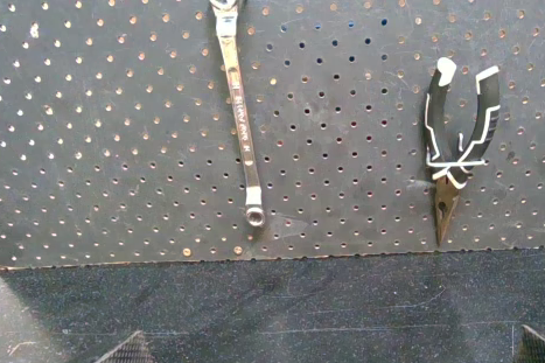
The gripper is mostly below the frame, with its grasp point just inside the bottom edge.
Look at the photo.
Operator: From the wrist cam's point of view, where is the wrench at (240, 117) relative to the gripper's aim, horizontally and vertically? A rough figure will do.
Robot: Move 0.08 m to the left and 0.01 m up.
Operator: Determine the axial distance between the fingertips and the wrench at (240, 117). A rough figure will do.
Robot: 0.23 m or so.
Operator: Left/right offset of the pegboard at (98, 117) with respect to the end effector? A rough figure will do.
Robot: I'd say 0.21 m to the left.
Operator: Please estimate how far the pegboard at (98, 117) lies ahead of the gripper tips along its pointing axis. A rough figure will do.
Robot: About 0.24 m along the axis.
